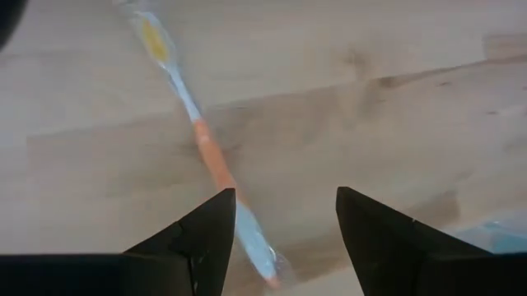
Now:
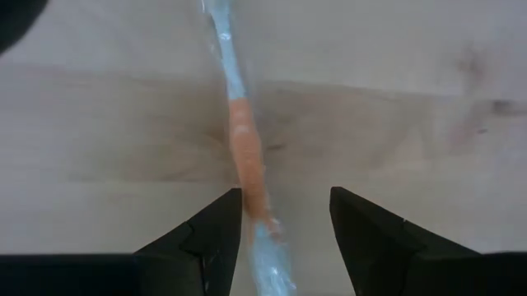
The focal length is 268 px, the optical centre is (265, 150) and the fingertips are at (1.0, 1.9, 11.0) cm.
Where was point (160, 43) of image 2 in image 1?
[140, 97]
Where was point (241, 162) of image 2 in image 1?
[209, 160]
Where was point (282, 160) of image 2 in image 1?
[243, 155]
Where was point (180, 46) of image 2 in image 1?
[153, 95]
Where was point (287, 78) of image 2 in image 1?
[228, 99]
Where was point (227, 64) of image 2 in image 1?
[185, 99]
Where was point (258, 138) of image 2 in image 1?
[216, 142]
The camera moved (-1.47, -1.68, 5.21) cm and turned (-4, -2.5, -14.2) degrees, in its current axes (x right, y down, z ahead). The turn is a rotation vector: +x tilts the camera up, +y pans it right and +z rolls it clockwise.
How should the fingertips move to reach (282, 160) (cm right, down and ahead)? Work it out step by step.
Match in image 1: (243, 155)
Lens distortion: small
Corrected for the turn = (243, 155) rotated by (4, 2.5, 14.2) degrees = (256, 132)
Shift in y = 132 - 160 = -28 px
Pixels from centre = 132 - 150 = -18 px
Depth = (focal length * move down - pixels from centre * move ahead) / shift = (268 * (-1.68) - (-18) * 5.21) / (-28) = (-450.24 - (-93.78)) / (-28) = -356.46 / (-28) = 12.7 cm
Right of the camera = (x - centre x) * depth / focal length = (282 - 265) * 12.7 / 268 = 0.8 cm
Down from the camera = (y - centre y) * depth / focal length = (160 - 150) * 12.7 / 268 = 0.5 cm
Offset = (right, down, depth) - fingertips = (0.8, 0.5, 12.7) - (1.0, 1.9, 11.0) = (-0.2, -1.4, 1.7) cm
Between the fingers? no
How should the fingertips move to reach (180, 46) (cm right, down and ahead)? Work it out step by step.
Match in image 1: (153, 95)
Lens distortion: small
Corrected for the turn = (153, 95) rotated by (4, 2.5, 14.2) degrees = (183, 52)
Shift in y = 52 - 46 = 6 px, too small to triangulate
Depth: about 10.4 cm
Right of the camera = (x - centre x) * depth / focal length = (180 - 265) * 10.4 / 268 = -3.3 cm
Down from the camera = (y - centre y) * depth / focal length = (46 - 150) * 10.4 / 268 = -4.0 cm
Offset = (right, down, depth) - fingertips = (-3.3, -4.0, 10.4) - (1.0, 1.9, 11.0) = (-4.3, -5.9, -0.6) cm
Between the fingers? no
